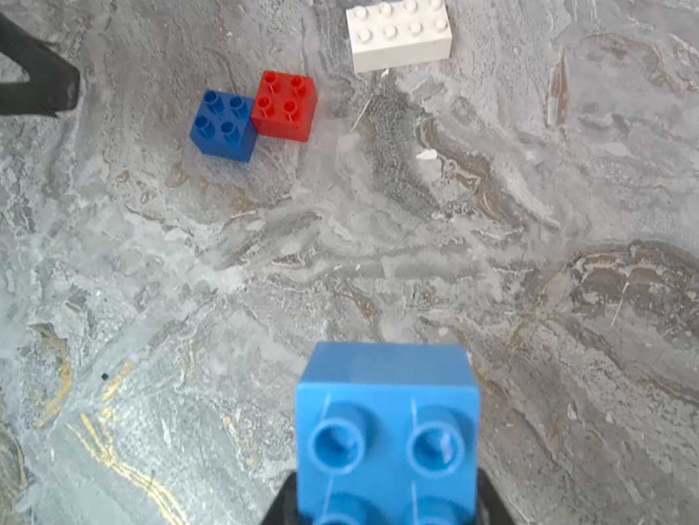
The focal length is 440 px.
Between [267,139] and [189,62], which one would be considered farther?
[189,62]

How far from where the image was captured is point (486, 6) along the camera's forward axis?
0.965 ft

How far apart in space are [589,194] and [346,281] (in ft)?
0.507

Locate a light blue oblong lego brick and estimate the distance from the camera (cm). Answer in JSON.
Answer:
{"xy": [388, 472], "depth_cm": 7.8}

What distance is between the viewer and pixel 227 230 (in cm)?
27.2

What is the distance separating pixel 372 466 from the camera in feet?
0.257

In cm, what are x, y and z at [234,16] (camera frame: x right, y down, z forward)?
(-7.9, -16.1, 31.2)

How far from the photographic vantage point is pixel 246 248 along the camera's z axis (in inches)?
10.53

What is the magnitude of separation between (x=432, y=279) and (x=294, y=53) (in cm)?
17.2

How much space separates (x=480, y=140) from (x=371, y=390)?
0.227m

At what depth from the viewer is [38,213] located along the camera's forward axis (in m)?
0.287

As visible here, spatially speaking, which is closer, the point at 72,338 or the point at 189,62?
the point at 72,338

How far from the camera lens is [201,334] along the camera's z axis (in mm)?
257

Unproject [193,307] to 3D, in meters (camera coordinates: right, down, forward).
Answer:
(-0.087, 0.023, 0.262)

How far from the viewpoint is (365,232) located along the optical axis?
262 millimetres

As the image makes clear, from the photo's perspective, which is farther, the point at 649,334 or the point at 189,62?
the point at 189,62

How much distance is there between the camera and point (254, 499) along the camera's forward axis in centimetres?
23.2

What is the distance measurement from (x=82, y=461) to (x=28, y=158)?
17.9 cm
